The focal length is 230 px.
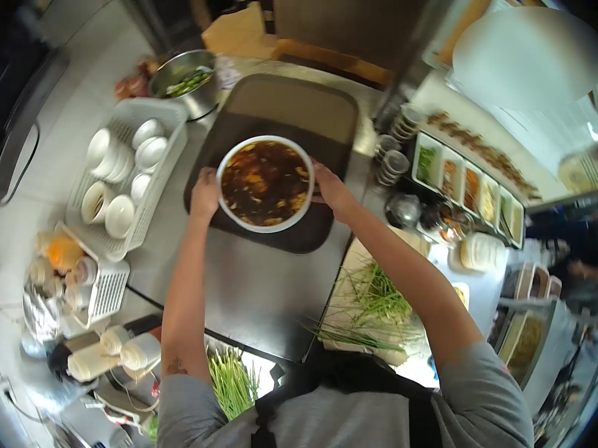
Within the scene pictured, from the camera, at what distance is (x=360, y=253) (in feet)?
1.61

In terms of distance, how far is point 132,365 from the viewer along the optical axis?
275 millimetres

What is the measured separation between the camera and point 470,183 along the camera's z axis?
478 millimetres

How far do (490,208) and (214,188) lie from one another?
0.68 meters

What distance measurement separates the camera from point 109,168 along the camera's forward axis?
41.0 cm

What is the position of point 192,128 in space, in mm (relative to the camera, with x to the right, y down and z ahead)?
(-293, -271, 555)

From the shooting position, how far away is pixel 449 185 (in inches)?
18.60

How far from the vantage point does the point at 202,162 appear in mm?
530

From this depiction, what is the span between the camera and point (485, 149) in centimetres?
37.9

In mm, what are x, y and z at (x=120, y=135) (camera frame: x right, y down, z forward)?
(-530, -279, 500)

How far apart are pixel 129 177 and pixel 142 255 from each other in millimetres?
232

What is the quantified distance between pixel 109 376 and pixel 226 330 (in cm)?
49.0

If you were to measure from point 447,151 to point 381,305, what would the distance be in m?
0.41

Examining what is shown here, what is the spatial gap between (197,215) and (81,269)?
309 mm

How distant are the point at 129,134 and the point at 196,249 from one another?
0.49 metres

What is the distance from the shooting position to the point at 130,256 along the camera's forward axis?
18.91 inches

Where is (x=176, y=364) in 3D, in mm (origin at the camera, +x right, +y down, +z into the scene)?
(-169, 195, 243)

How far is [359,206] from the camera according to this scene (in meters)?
0.36
